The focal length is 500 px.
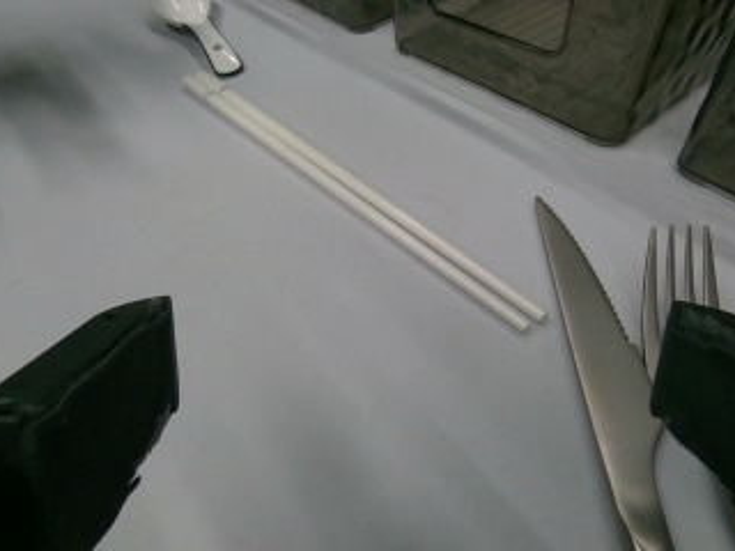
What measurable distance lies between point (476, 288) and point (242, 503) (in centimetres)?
10.6

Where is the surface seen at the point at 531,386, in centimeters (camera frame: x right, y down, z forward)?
(5.2, 3.5, 15.7)

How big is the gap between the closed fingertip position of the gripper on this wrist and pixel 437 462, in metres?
0.06

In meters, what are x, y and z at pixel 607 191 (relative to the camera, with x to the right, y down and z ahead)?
(0.098, -0.034, 0.205)

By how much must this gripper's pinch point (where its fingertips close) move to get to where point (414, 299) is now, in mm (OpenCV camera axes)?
(10, 0, 71)

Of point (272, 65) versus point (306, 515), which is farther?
point (272, 65)

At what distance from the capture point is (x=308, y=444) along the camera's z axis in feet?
0.51

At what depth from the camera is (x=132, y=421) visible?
0.236 feet

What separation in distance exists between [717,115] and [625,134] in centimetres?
3.6

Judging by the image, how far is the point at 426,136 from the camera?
242 millimetres

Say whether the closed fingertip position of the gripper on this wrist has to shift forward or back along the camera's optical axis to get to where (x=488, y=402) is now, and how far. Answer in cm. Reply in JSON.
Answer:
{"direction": "forward", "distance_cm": 4.3}

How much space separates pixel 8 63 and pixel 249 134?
230mm

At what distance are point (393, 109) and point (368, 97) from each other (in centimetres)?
1.9

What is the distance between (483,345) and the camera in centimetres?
16.8

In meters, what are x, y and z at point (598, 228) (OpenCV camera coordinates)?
(0.089, -0.018, 0.193)

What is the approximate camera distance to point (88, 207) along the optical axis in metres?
0.24

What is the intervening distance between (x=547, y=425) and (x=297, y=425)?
7.7cm

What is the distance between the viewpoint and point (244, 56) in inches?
12.50

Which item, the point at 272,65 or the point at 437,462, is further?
the point at 272,65

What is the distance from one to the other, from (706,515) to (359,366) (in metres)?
0.10

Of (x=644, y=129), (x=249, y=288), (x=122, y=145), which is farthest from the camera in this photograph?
(x=122, y=145)

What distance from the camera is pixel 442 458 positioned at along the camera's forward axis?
0.15 meters

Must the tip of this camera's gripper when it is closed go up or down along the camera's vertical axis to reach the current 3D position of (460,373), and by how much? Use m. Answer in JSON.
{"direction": "down", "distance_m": 0.023}

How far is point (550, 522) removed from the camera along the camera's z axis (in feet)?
0.44

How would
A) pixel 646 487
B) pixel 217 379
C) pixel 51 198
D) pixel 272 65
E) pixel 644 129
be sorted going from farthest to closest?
pixel 272 65
pixel 51 198
pixel 644 129
pixel 217 379
pixel 646 487

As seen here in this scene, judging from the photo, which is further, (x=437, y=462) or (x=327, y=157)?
(x=327, y=157)

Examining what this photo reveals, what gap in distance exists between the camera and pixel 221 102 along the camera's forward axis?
28.5 centimetres
